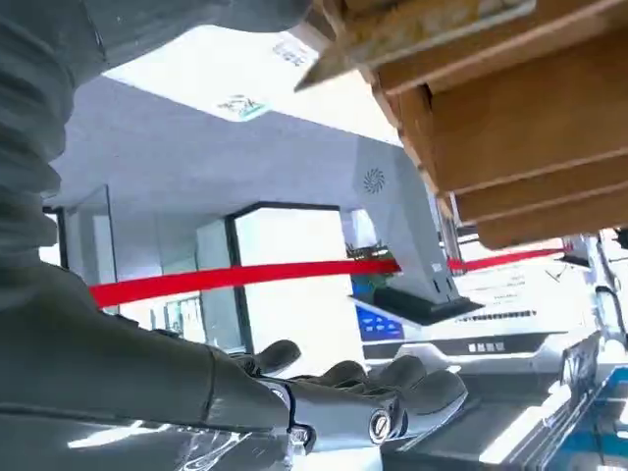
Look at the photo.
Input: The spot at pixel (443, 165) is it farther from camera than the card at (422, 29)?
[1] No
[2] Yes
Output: [2]
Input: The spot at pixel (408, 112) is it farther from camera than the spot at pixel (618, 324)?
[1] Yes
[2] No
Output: [2]
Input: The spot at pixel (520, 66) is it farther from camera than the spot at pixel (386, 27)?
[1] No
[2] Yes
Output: [2]
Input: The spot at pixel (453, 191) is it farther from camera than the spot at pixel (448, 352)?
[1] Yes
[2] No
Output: [2]
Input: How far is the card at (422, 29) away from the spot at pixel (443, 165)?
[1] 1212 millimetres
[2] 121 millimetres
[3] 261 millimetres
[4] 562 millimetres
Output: [2]
